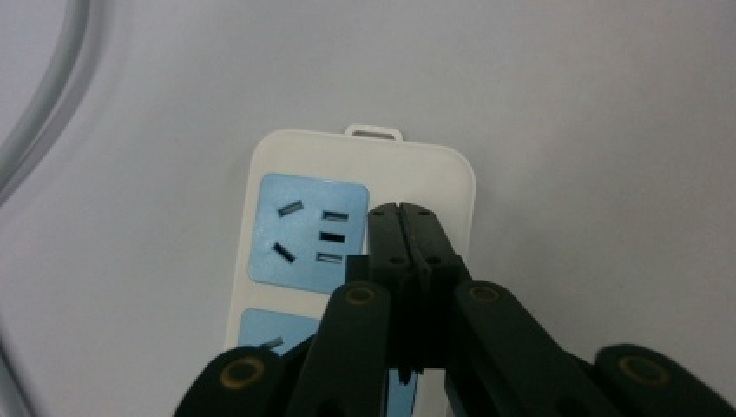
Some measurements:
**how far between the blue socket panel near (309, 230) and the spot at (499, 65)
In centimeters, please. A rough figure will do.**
9 cm

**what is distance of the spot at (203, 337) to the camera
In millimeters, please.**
148 mm

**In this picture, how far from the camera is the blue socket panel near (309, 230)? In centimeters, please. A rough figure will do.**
12 cm

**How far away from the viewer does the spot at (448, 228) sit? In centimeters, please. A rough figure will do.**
11 cm

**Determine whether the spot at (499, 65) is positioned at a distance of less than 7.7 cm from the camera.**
no

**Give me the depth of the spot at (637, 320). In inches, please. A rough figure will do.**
5 in

